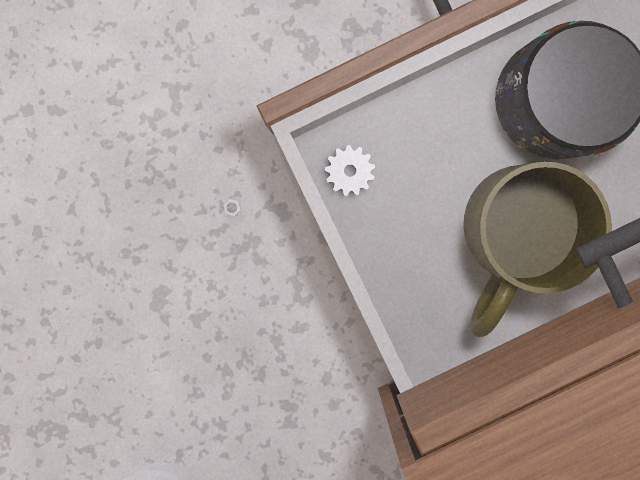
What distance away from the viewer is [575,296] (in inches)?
38.99

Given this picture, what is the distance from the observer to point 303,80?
996 millimetres

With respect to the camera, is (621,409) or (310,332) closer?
(621,409)

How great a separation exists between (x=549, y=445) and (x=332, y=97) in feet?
0.853

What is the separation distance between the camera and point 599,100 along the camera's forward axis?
34.11 inches

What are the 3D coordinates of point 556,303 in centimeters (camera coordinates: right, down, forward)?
(14.7, 3.9, 99.1)

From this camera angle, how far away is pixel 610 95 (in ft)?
2.842

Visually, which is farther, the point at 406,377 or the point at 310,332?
the point at 310,332

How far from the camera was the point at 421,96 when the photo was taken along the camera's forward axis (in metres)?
0.987

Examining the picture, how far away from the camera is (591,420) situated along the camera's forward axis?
709mm

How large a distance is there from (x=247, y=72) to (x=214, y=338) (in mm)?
168

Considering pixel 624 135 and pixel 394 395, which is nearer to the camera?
pixel 624 135

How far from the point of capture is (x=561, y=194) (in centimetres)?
98.4

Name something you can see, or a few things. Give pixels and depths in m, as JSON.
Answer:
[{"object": "mug", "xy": [531, 233], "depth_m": 0.985}, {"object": "jar", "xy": [571, 91], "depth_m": 0.866}]

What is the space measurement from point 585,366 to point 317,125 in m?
0.303

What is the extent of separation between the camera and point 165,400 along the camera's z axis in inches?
39.47

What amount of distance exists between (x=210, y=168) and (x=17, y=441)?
0.210 m

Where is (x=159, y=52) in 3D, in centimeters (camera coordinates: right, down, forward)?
(-10.0, -11.7, 99.6)
